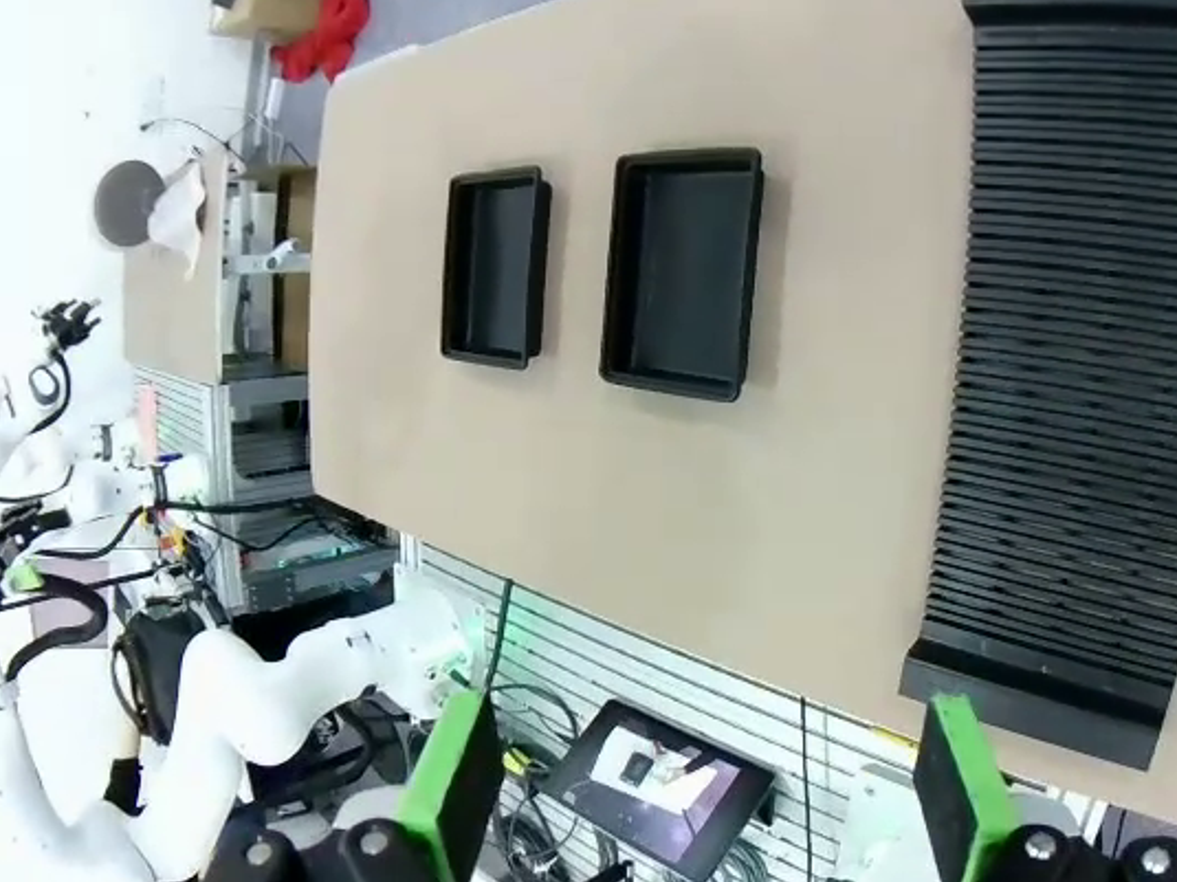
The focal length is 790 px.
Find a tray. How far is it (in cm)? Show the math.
Pixel: (685, 229)
Endpoints: (671, 392), (692, 151)
Apparent size = sqrt((692 - 671)**2 + (392 - 151)**2) = 242 px
Physical size ~ 19.0 cm
Distance = focal length * physical size / apparent size = 790 * 19.0 / 242 = 62.0 cm
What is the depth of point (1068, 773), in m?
0.487
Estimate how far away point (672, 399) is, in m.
0.652
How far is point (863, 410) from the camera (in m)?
0.550
